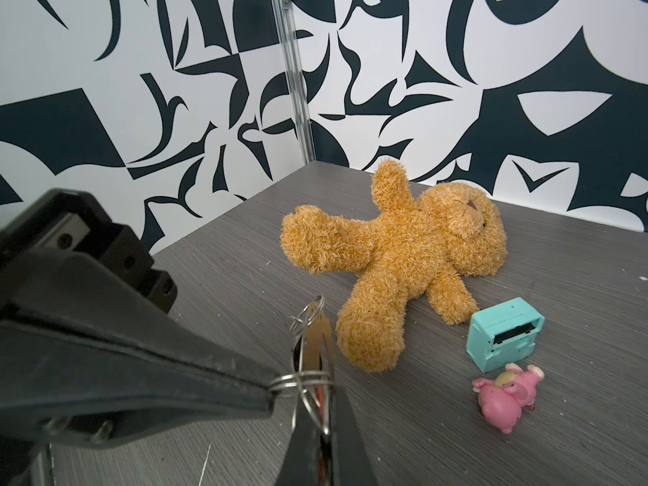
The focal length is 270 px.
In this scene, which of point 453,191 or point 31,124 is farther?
point 31,124

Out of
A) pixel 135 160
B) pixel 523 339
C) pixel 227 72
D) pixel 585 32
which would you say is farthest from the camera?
pixel 227 72

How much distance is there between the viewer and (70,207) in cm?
11.1

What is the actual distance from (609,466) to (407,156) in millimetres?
581

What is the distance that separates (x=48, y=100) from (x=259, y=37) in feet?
1.486

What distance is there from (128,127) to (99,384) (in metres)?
0.634

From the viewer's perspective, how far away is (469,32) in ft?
1.559

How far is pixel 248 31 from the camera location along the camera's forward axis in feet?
2.176

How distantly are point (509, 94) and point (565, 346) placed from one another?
0.399 meters

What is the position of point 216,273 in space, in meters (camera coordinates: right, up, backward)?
(-0.196, -0.053, -0.497)

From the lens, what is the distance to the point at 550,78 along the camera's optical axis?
0.433 metres

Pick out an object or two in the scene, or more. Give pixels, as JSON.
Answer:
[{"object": "keyring", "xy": [297, 380]}]

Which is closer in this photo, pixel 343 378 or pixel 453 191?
pixel 343 378

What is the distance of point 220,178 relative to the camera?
719 mm

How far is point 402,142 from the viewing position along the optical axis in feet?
2.167

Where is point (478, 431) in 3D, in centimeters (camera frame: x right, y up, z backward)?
(14.5, -16.5, -25.1)

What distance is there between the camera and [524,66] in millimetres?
448

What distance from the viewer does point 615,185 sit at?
17.14 inches
